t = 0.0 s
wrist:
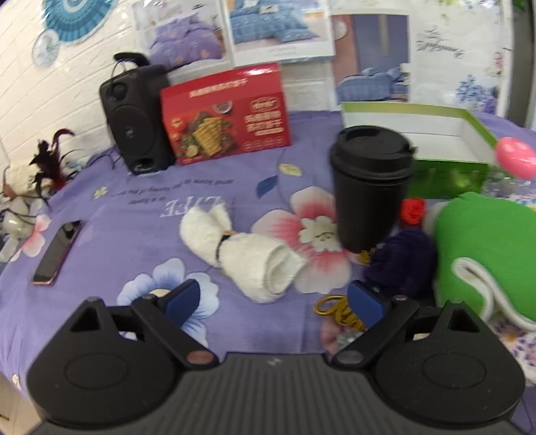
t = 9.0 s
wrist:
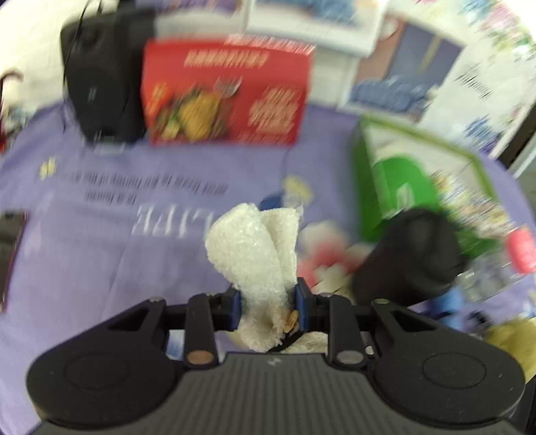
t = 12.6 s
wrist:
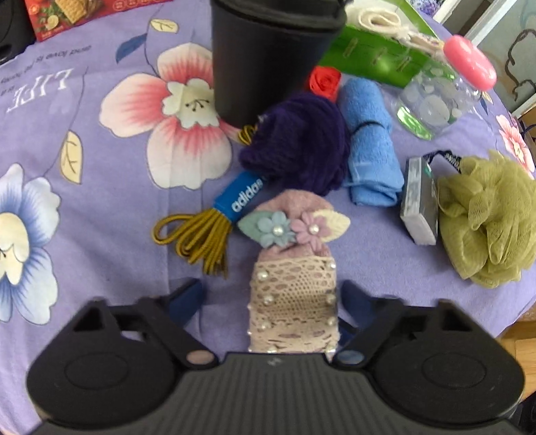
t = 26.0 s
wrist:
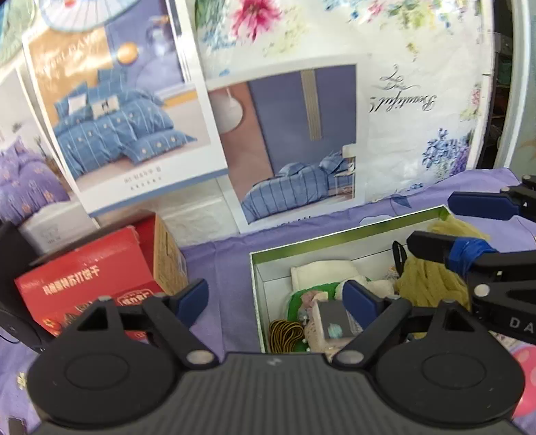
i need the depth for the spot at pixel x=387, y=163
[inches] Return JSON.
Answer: {"estimate_in": 14.5}
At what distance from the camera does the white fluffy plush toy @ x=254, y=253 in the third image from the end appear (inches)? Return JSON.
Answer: {"estimate_in": 4.7}
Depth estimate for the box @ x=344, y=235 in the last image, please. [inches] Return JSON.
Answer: {"estimate_in": 12.2}
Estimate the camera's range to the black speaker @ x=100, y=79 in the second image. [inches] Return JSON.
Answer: {"estimate_in": 10.0}
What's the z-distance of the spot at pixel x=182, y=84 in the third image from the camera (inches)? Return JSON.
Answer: {"estimate_in": 7.8}
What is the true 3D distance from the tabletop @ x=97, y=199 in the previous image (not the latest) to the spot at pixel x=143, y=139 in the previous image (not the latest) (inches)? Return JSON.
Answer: {"estimate_in": 2.3}
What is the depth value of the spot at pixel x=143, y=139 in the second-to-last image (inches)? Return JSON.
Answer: {"estimate_in": 6.9}
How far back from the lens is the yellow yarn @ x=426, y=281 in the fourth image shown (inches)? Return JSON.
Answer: {"estimate_in": 7.9}
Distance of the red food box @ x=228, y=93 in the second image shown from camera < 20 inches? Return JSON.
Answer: {"estimate": true}
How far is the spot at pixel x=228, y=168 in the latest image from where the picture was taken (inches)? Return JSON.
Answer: {"estimate_in": 12.9}
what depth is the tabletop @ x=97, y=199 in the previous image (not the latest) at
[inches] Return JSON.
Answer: {"estimate_in": 6.0}
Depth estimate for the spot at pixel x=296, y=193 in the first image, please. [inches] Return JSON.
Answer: {"estimate_in": 14.3}
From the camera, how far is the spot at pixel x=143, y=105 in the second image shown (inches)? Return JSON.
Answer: {"estimate_in": 12.4}
